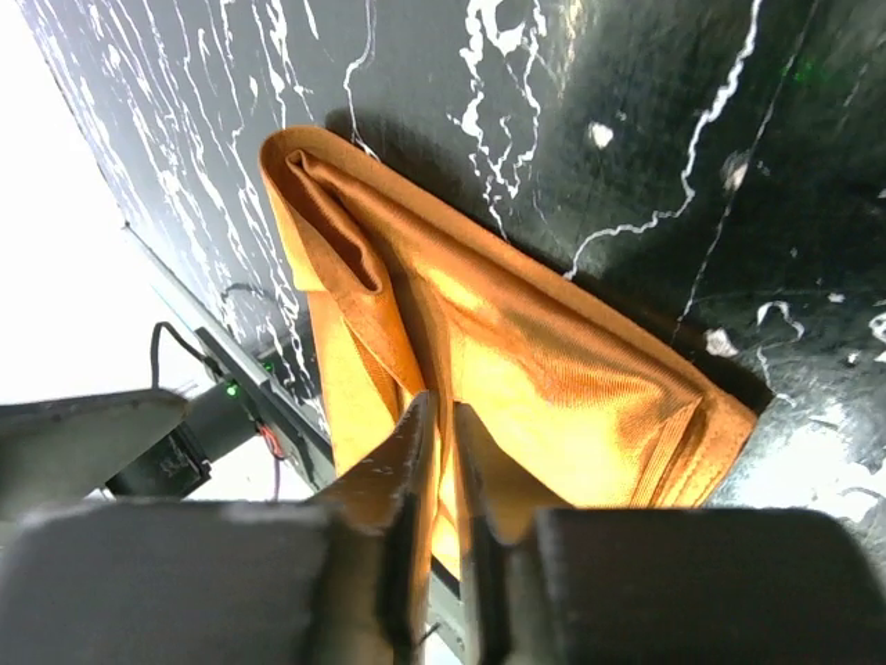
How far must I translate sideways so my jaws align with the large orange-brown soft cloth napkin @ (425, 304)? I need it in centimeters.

Left by 0.5 centimeters

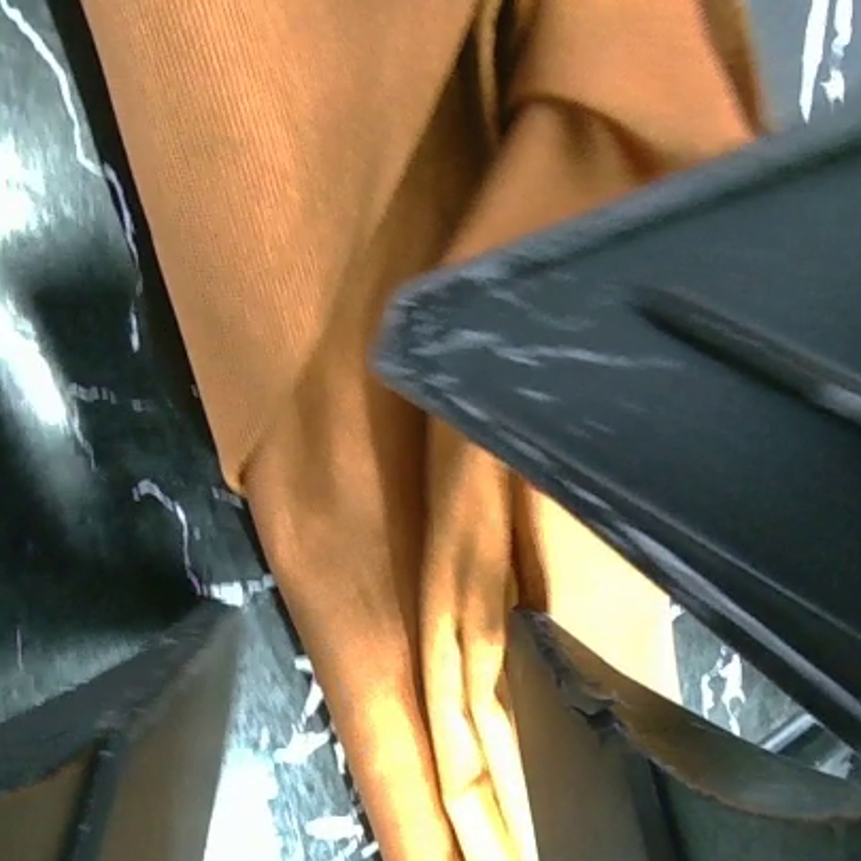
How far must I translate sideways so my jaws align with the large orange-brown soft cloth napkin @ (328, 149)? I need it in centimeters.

Left by 0.6 centimeters

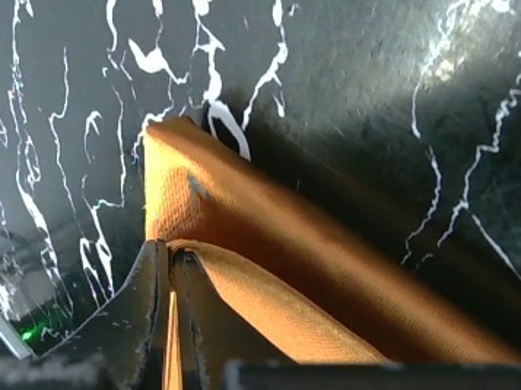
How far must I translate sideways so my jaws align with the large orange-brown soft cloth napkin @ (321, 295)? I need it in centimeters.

Right by 3.5 centimeters

